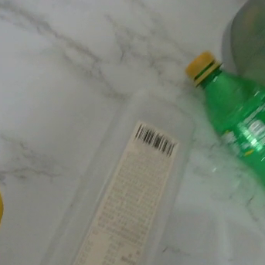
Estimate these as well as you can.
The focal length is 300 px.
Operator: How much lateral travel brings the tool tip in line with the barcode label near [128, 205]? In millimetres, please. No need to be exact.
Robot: left: 14
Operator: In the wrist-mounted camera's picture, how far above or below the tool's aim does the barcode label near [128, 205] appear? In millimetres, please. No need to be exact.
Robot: down: 64
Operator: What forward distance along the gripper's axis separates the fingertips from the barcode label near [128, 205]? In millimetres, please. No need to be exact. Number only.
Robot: 53
